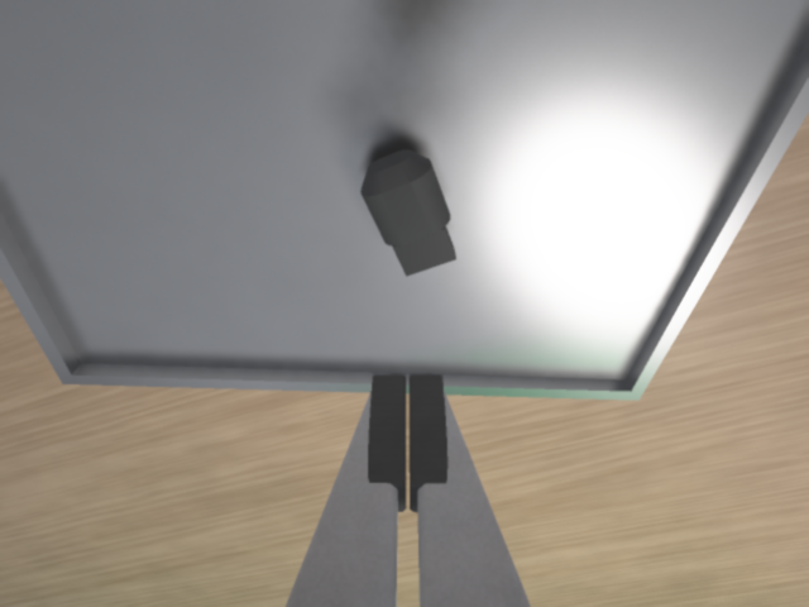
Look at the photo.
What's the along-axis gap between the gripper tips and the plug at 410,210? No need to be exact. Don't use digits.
sixty-five millimetres
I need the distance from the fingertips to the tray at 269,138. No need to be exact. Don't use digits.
one hundred three millimetres
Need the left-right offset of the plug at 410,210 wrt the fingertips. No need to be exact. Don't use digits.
one millimetre to the right
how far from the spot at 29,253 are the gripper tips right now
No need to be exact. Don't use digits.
one hundred seventy-five millimetres
